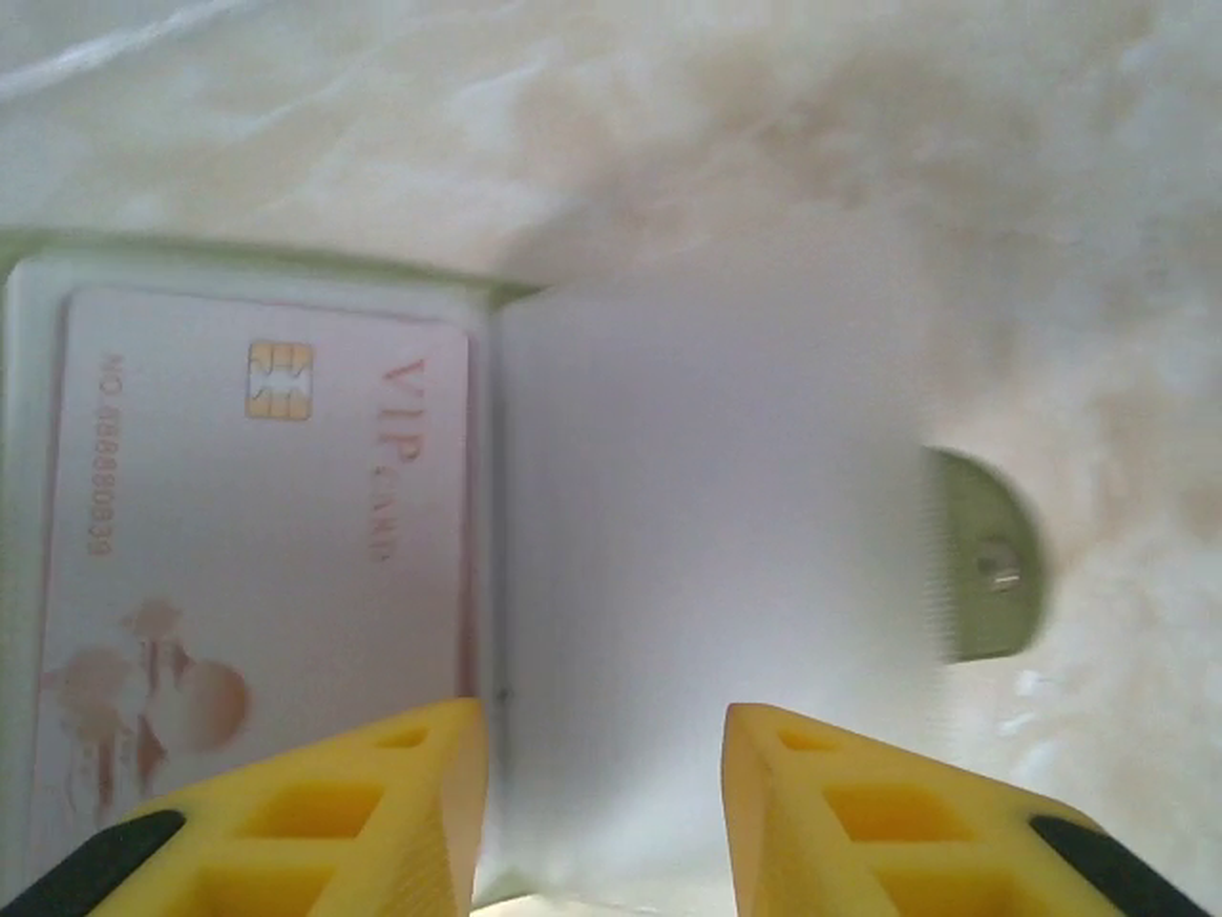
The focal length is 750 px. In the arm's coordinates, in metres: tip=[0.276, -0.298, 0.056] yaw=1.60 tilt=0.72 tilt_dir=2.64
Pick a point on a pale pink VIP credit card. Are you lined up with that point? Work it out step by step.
Pale pink VIP credit card: at (256, 593)
Spot straight below the gripper: (522, 699)
Offset right in the image ≈ -0.042 m
Offset up in the image ≈ 0.017 m
Image right, in the arm's axes = (cos(yaw), sin(yaw)) = (cos(1.60), sin(1.60)) = (-0.029, 1.000)
Image up, in the arm's axes = (-sin(yaw), cos(yaw)) = (-1.000, -0.029)
Move = offset right × image right + offset up × image up = -0.042 × (-0.029, 1.000) + 0.017 × (-1.000, -0.029) = (-0.016, -0.042) m
Target = tip + move = (0.276, -0.298) + (-0.016, -0.042) = (0.260, -0.340) m
Length of the move = √((-0.016)² + (-0.042)²) = 0.045 m
Lined up (within 0.02 m)? 0.045 ≥ 0.02, so no
